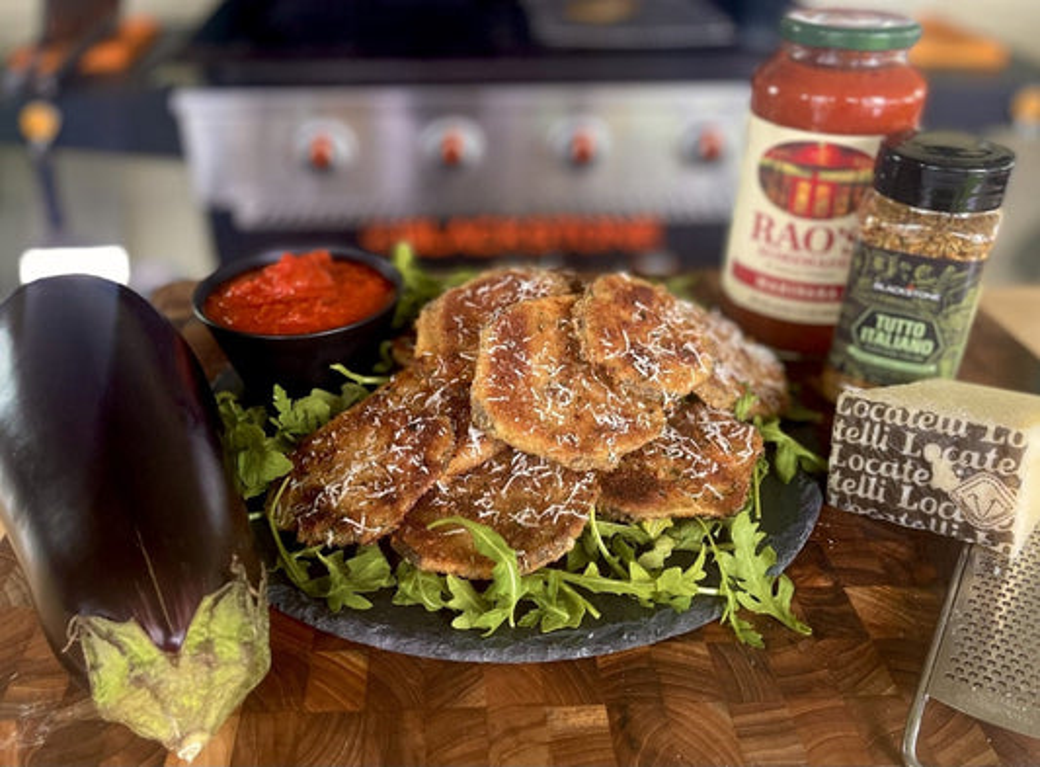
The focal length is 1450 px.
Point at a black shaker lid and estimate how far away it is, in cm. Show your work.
Location: (943, 170)
Opposite edges: (875, 166), (1009, 176)
Apparent size = sqrt((1009 - 875)^2 + (176 - 166)^2) = 134 px
Physical size ≈ 6.2 cm
Depth = focal length * physical size / apparent size = 1450 * 6.2 / 134 = 67.1 cm
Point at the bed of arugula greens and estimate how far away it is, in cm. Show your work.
Location: (516, 594)
Opposite edges: (235, 471), (791, 588)
Apparent size = sqrt((791 - 235)^2 + (588 - 471)^2) = 568 px
Physical size ≈ 24.1 cm
Depth = focal length * physical size / apparent size = 1450 * 24.1 / 568 = 61.5 cm
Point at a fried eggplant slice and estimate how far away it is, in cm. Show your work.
Location: (506, 510)
Opposite edges: (393, 543), (598, 490)
Apparent size = sqrt((598 - 393)^2 + (543 - 490)^2) = 212 px
Physical size ≈ 9.0 cm
Depth = focal length * physical size / apparent size = 1450 * 9.0 / 212 = 61.6 cm
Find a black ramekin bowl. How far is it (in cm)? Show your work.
Location: (297, 348)
Opposite edges: (217, 342), (391, 322)
Apparent size = sqrt((391 - 217)^2 + (342 - 322)^2) = 175 px
Physical size ≈ 8.4 cm
Depth = focal length * physical size / apparent size = 1450 * 8.4 / 175 = 69.6 cm
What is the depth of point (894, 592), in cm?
63.2
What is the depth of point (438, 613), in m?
0.60
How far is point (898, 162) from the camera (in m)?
0.67
